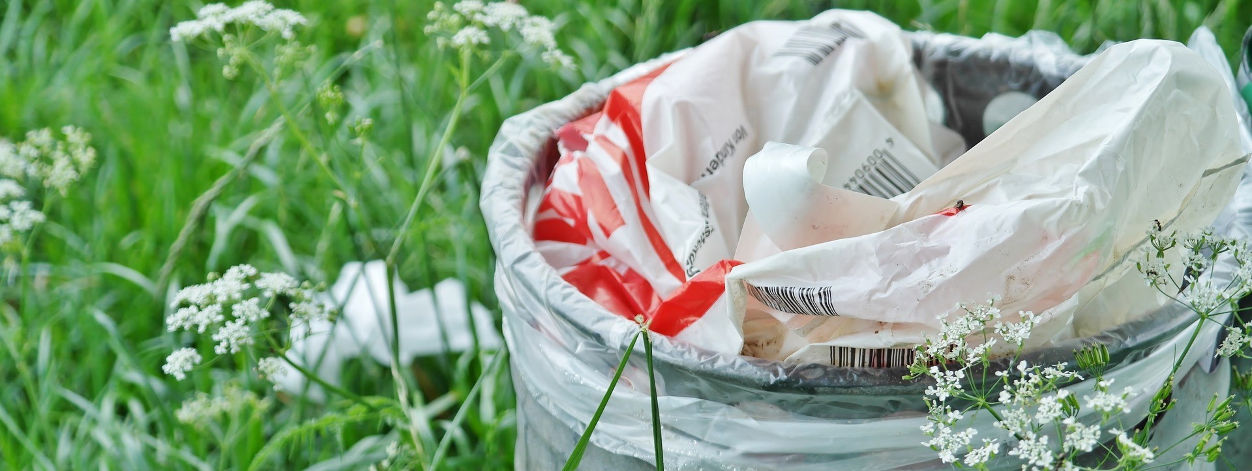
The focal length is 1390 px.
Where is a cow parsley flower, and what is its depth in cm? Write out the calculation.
Location: (243, 306)
Edge pixels: (165, 318), (321, 296)
Size in pixels = sqrt((321 - 165)^2 + (318 - 296)^2) = 158 px
Real size ≈ 8.3 cm
Depth = focal length * real size / size in pixels = 1390 * 8.3 / 158 = 73.0 cm
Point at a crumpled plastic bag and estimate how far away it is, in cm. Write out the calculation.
Location: (377, 325)
Edge pixels: (292, 345), (485, 307)
Size in pixels = sqrt((485 - 292)^2 + (345 - 307)^2) = 197 px
Real size ≈ 15.1 cm
Depth = focal length * real size / size in pixels = 1390 * 15.1 / 197 = 106.5 cm
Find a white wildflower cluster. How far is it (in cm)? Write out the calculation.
Location: (1016, 397)
Edge pixels: (918, 357), (1111, 438)
Size in pixels = sqrt((1111 - 918)^2 + (438 - 357)^2) = 209 px
Real size ≈ 8.7 cm
Depth = focal length * real size / size in pixels = 1390 * 8.7 / 209 = 57.9 cm
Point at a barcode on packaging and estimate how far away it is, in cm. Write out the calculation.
Location: (797, 299)
Edge pixels: (748, 291), (834, 305)
Size in pixels = sqrt((834 - 748)^2 + (305 - 291)^2) = 87 px
Real size ≈ 4.1 cm
Depth = focal length * real size / size in pixels = 1390 * 4.1 / 87 = 65.5 cm
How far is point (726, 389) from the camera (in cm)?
64.1
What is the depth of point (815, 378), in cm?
62.2
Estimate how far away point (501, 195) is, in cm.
75.9
